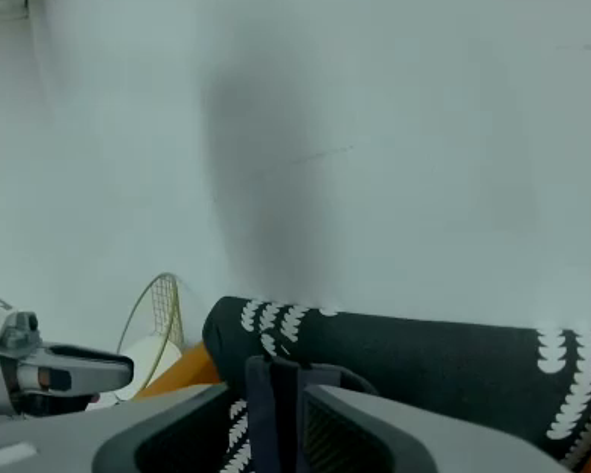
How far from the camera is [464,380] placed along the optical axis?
1.057 feet

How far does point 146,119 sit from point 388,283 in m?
0.768

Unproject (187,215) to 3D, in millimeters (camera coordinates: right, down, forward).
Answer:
(-314, -70, 637)

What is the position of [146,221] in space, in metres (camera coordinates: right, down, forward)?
(-0.545, -0.072, 0.755)

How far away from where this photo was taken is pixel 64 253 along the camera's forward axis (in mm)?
920

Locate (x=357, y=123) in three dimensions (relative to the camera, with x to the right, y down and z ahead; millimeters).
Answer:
(98, -176, 349)

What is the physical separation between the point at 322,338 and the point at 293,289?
0.448ft

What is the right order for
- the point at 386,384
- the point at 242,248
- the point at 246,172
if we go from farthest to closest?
the point at 242,248 → the point at 246,172 → the point at 386,384

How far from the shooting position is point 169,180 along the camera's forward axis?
62.5 cm

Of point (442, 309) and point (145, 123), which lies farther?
point (145, 123)

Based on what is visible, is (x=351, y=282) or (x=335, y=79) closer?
(x=335, y=79)

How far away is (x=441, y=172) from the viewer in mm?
309

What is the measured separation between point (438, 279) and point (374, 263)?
115 millimetres

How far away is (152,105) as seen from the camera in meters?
0.552

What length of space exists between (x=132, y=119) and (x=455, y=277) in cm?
93.1

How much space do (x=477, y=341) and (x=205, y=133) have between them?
2.321 feet

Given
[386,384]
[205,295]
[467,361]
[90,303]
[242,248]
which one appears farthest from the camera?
[90,303]

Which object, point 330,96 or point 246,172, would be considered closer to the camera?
point 330,96

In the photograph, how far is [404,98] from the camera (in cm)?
29.9

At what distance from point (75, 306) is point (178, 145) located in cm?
115.8

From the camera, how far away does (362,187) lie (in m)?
0.383

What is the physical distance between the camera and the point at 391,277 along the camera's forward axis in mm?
409

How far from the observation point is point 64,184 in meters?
0.959
